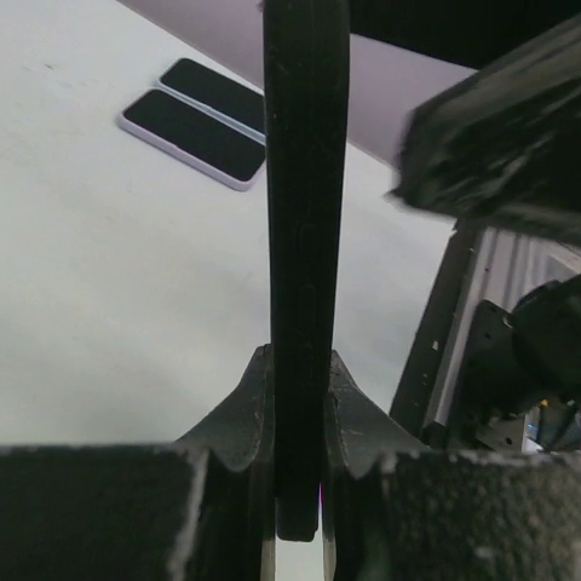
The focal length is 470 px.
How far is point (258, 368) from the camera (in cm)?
12.5
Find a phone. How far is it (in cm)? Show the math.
Position in the image: (162, 120)
Endpoints: (133, 104), (260, 172)
Size in the image = sqrt((260 - 133)^2 + (172 - 104)^2) = 144 px
Real size ≈ 14.7 cm
Distance from the camera = focal length * real size / size in the image = 470 * 14.7 / 144 = 48.0 cm
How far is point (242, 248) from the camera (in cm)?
44.2
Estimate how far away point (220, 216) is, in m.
0.46
